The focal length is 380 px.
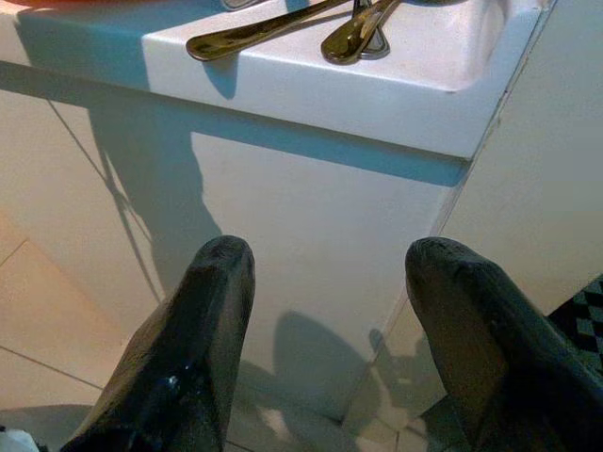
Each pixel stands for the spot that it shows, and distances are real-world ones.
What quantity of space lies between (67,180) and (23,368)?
69.9cm

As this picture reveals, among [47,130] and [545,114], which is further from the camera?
[47,130]

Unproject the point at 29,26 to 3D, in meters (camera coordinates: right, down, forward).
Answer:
(-0.161, -0.116, 0.226)

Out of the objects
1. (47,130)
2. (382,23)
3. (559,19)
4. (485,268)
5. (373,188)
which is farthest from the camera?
(47,130)

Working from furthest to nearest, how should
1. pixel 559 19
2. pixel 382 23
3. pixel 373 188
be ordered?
pixel 373 188 → pixel 382 23 → pixel 559 19

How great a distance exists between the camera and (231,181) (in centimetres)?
28.0

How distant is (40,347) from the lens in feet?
2.80

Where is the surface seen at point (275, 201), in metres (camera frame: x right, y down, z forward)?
(-0.018, -0.015, 0.279)

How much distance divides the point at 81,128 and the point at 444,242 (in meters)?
0.30

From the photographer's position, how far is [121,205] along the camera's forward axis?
0.38 m

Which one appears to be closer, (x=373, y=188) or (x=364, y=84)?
(x=364, y=84)

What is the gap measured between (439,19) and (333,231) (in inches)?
5.87

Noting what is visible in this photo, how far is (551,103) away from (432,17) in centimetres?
7.5

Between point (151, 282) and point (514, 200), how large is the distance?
454 mm

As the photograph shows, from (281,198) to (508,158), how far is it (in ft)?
0.48

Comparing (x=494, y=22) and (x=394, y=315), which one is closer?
(x=494, y=22)

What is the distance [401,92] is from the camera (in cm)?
17.2

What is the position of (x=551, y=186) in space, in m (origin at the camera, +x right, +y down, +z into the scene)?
(0.121, -0.016, 0.182)

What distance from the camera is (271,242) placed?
32.3 cm

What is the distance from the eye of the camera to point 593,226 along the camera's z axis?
7.48 inches

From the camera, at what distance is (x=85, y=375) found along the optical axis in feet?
2.69

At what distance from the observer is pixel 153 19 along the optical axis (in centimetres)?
20.7

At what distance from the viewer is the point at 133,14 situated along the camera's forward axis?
0.21 meters
